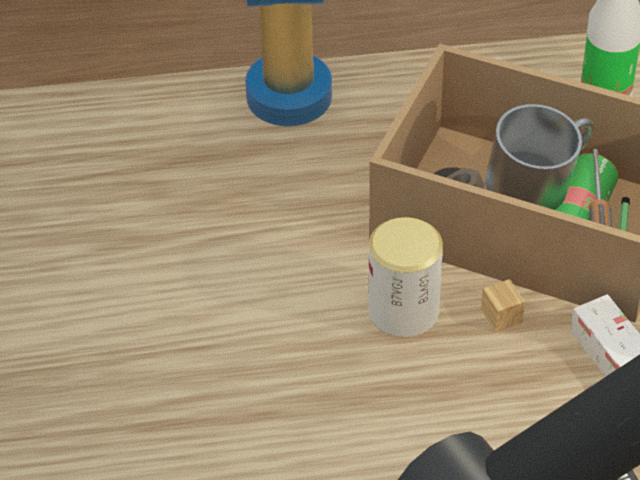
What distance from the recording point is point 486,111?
1944 millimetres

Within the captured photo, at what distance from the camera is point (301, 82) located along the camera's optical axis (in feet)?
6.50

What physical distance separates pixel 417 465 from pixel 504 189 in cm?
55.6

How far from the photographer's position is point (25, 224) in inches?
74.97

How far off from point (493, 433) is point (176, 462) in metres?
0.31

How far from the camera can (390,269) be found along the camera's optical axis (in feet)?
5.61

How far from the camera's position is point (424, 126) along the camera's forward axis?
1924 millimetres

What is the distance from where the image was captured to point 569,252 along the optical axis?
176.2cm

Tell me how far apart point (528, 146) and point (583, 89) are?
0.278 feet

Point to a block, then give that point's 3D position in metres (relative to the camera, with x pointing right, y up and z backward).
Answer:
(502,305), at (0.187, -0.067, -1.768)

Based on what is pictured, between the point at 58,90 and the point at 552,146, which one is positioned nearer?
the point at 552,146

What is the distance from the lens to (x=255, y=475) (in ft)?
5.50

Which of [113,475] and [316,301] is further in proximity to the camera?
[316,301]

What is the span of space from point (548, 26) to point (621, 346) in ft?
4.73

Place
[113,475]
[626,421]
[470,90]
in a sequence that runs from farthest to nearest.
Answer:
[470,90] → [113,475] → [626,421]

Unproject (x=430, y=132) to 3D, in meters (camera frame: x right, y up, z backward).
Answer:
(0.125, 0.122, -1.957)

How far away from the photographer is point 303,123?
1997 millimetres

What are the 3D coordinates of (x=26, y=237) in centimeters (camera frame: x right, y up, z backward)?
(-32.1, 0.3, -189.1)
